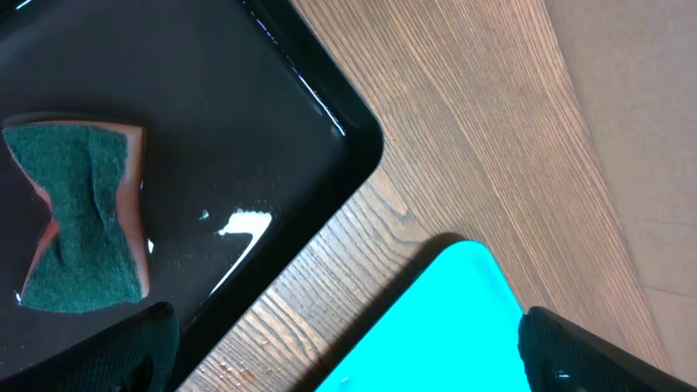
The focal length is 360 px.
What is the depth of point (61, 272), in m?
0.163
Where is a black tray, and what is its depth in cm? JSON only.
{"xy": [211, 71], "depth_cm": 20.9}
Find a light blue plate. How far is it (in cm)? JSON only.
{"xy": [439, 346], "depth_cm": 33.4}
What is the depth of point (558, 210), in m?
0.404
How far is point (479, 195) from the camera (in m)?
0.339
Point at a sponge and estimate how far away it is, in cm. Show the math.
Position in the image: (78, 157)
Edge pixels: (72, 121), (80, 311)
Size in the image = sqrt((80 - 72)**2 + (311 - 121)**2) = 190 px
True size ~ 9.0 cm
Depth = focal length * true size / size in the image = 360 * 9.0 / 190 = 17.1 cm
